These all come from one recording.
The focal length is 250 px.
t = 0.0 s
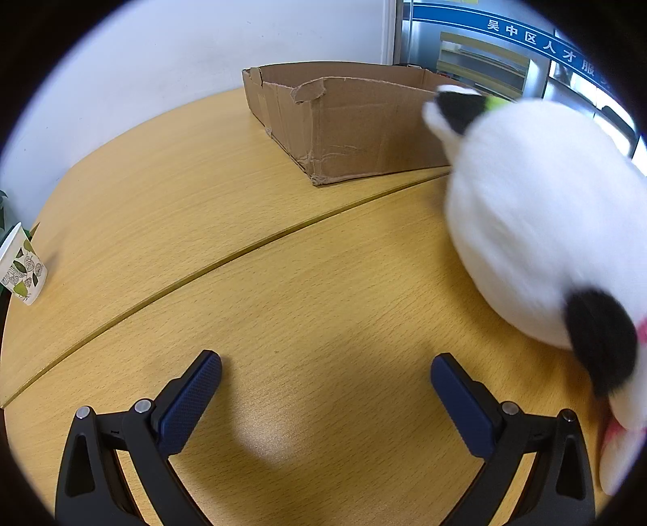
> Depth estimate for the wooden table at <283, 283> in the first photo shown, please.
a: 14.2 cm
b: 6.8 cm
a
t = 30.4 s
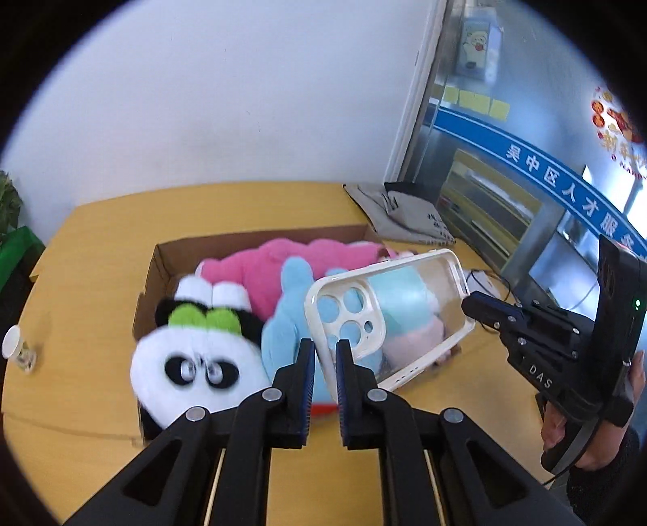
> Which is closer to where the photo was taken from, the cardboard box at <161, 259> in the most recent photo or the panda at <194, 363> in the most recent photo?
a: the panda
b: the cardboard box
a
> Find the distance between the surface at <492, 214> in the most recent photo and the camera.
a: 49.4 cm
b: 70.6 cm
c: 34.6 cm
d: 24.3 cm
b
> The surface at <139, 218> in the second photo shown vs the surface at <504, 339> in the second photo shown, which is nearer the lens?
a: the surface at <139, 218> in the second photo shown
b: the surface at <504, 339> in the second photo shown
b
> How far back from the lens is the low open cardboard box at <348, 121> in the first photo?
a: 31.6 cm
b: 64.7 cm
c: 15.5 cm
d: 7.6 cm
c
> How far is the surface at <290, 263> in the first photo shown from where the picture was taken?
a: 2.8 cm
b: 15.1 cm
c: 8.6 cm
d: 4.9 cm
b
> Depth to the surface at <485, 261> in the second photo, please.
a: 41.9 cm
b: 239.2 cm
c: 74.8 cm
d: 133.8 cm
c
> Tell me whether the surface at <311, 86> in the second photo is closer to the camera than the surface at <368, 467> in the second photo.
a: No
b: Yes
a
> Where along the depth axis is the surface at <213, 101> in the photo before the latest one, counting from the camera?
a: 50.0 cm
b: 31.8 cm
a
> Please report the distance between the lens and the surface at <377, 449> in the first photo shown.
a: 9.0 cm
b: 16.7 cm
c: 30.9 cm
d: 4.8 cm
a
